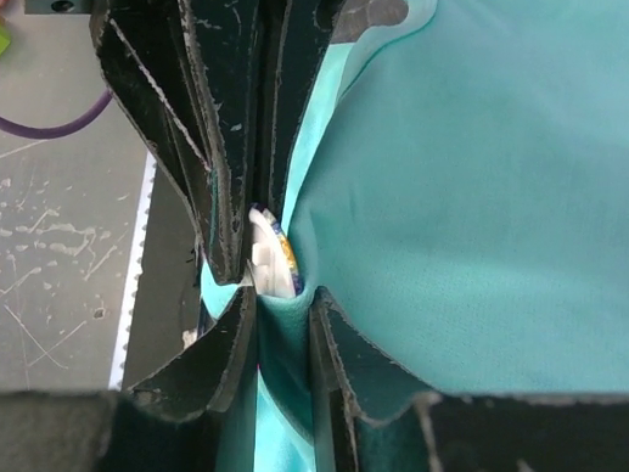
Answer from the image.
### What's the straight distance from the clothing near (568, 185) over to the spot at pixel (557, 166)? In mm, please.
roughly 9 mm

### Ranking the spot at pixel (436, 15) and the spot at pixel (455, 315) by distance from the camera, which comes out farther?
the spot at pixel (436, 15)

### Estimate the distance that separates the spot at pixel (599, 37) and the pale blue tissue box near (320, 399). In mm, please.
I can't tell, because I don't see any pale blue tissue box.

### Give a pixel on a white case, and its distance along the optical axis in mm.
The camera can't see the white case from here.

